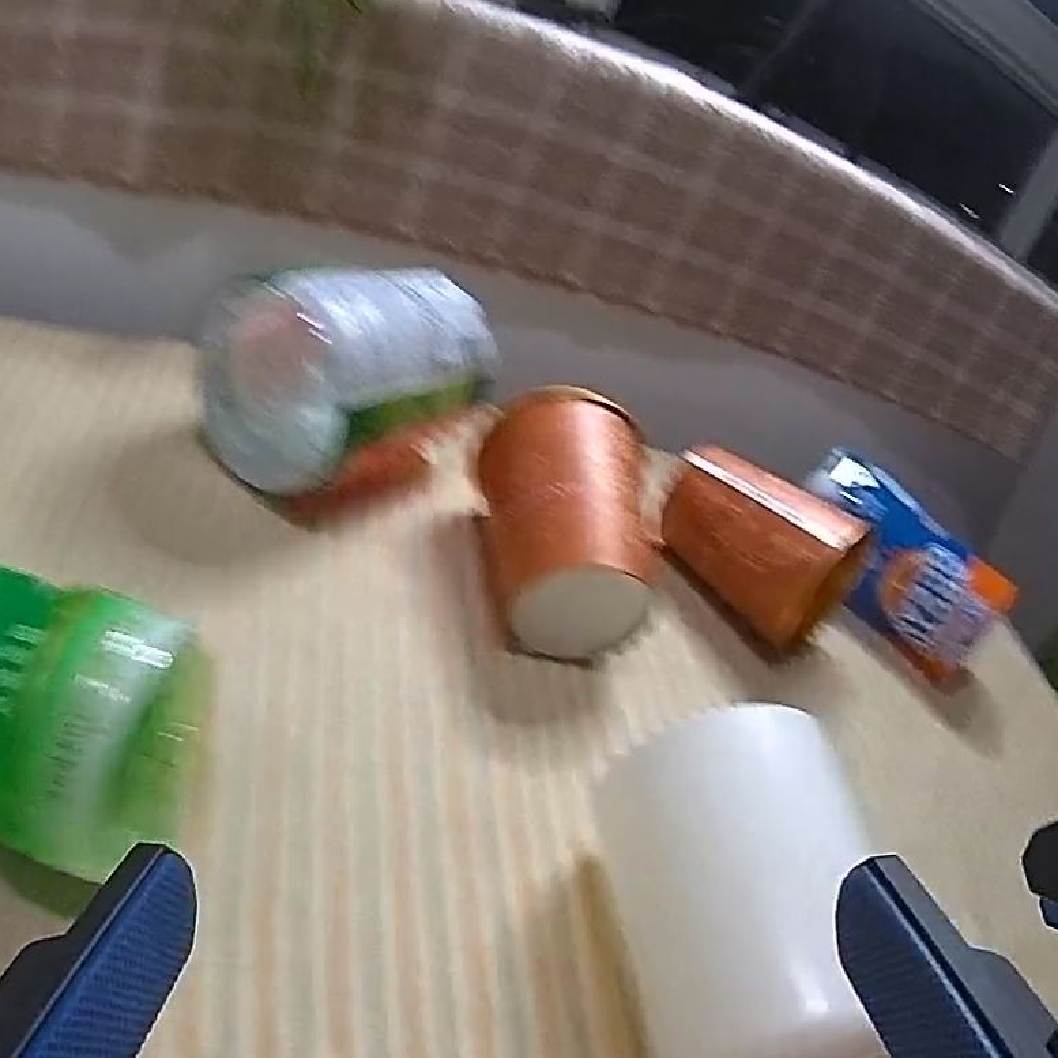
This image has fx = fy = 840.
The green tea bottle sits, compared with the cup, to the left in the photo.
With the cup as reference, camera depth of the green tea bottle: closer.
